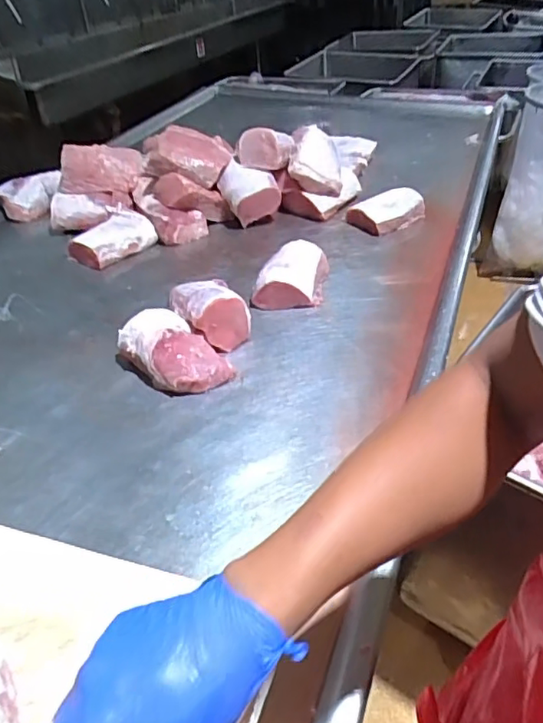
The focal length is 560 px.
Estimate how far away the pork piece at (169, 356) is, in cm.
90.7
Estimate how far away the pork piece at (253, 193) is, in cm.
132.4
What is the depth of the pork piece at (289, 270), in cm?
108.9
